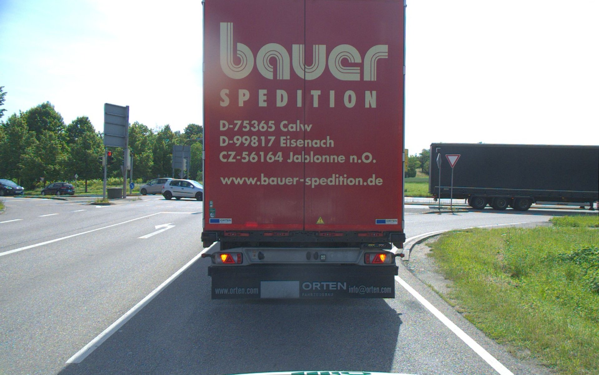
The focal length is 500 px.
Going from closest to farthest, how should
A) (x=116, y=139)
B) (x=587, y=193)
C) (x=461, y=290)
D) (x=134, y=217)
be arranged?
(x=461, y=290) → (x=134, y=217) → (x=587, y=193) → (x=116, y=139)

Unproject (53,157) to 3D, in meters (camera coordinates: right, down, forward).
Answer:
(-36.72, -3.78, 73.59)

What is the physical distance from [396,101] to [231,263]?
113 inches

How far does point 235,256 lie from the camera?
6.51m

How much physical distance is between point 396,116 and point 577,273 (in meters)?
6.04

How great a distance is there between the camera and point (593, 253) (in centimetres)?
1090

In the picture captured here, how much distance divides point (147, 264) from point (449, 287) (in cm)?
534

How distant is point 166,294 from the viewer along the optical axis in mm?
6882

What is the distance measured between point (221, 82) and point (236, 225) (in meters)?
1.70

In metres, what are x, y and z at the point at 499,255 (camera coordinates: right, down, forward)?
(5.13, 1.78, 13.28)

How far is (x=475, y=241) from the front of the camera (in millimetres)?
14661

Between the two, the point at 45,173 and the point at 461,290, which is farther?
the point at 45,173

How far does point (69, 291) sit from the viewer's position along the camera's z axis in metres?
7.03

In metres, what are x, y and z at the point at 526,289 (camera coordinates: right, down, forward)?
(3.54, 1.59, 8.02)

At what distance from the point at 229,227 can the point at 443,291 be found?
3.43 meters

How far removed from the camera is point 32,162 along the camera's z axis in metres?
71.2

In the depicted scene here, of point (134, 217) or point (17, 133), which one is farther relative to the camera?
point (17, 133)

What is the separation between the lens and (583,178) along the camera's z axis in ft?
101

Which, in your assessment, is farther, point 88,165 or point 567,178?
point 88,165

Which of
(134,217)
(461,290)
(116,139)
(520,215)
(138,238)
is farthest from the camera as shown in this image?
(116,139)

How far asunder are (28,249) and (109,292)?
5295 mm

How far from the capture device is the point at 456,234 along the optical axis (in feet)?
53.2

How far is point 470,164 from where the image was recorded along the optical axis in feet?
105
